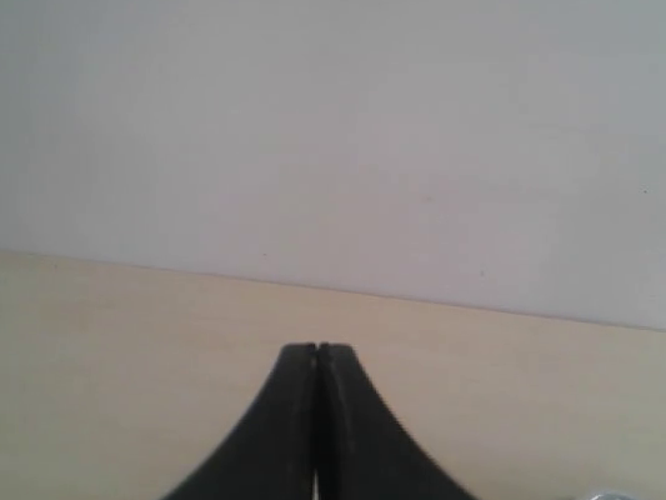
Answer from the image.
From the lens, the spot at (369, 56) is about 22.8 in away.
The estimated depth of the spot at (218, 20) from the camera is 22.3 in.
For the spot at (323, 451) versus the spot at (507, 61), the deeper object is the spot at (507, 61).
The spot at (214, 258) has a depth from the camera of 26.9 in.
The distance between the lens and the spot at (11, 223) is 26.3 in.
Relative to the camera, the spot at (140, 321) sits at a depth of 23.3 in.
